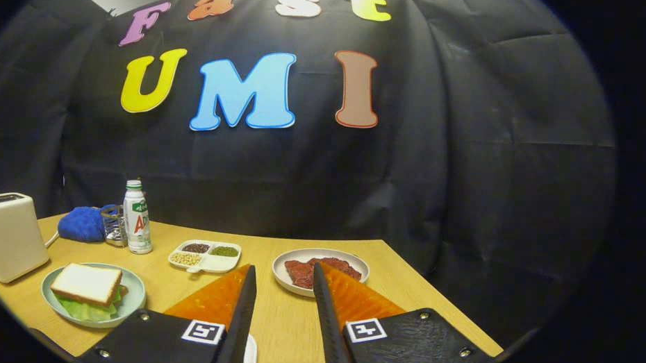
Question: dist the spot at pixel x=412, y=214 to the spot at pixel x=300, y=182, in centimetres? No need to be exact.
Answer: 40

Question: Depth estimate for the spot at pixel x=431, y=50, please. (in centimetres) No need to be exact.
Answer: 70

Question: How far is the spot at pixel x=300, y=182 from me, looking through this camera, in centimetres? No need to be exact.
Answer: 70

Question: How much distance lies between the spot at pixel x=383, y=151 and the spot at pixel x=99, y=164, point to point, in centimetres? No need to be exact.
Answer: 111

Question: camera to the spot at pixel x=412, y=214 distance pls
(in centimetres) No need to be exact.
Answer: 73

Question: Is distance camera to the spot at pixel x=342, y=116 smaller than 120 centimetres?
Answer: Yes.

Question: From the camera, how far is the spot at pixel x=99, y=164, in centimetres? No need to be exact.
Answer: 58

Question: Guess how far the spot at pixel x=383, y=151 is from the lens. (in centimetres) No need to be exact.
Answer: 73

